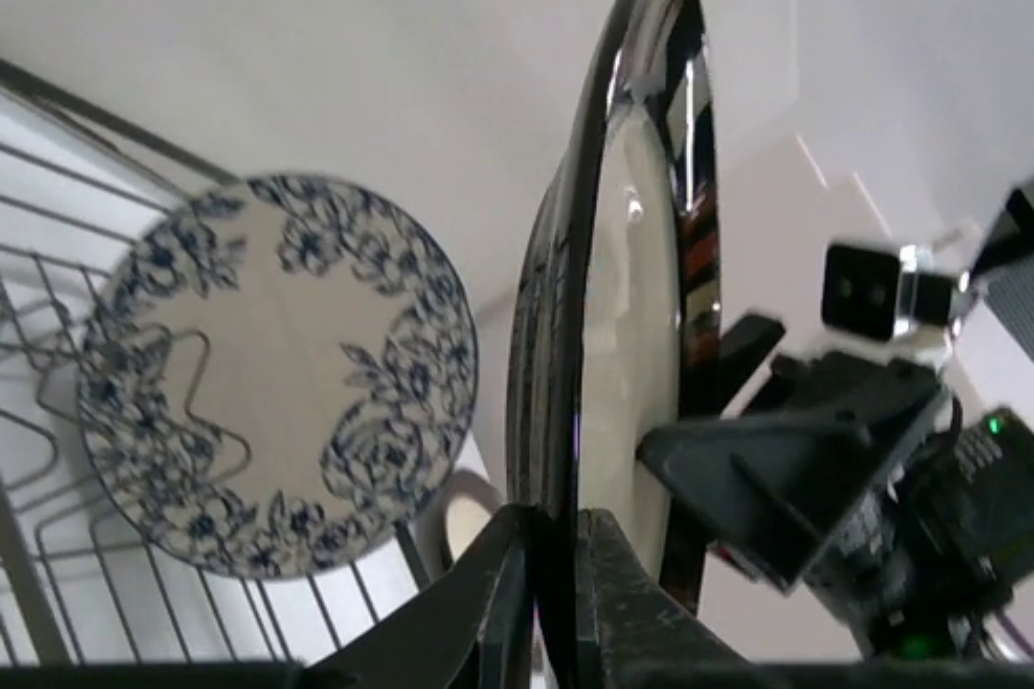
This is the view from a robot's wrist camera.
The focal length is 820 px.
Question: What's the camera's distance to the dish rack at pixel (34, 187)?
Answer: I'd say 19.6 in.

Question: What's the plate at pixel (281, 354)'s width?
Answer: Probably around 8.0 in.

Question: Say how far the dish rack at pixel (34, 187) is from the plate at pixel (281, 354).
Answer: Looks like 9.1 in.

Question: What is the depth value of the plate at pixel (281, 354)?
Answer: It's 16.2 in away.

